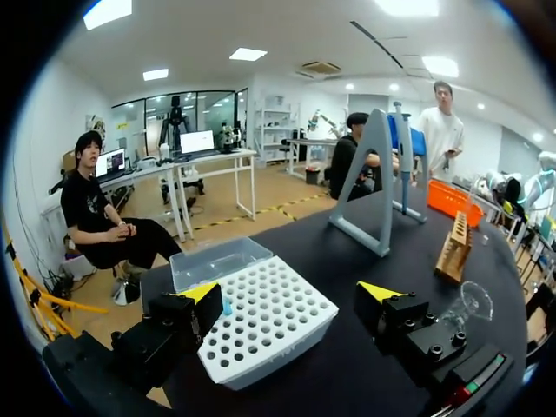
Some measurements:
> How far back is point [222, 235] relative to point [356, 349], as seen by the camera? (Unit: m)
1.56 m more distance.
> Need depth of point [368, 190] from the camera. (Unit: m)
1.52 m or so.
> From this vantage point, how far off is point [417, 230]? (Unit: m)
Close to 0.42 m.
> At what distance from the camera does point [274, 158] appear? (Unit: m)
Point [274, 158] sits about 4.66 m away.
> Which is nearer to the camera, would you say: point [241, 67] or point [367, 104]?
Closer: point [241, 67]
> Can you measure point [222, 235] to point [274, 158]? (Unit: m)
The distance is about 3.41 m.
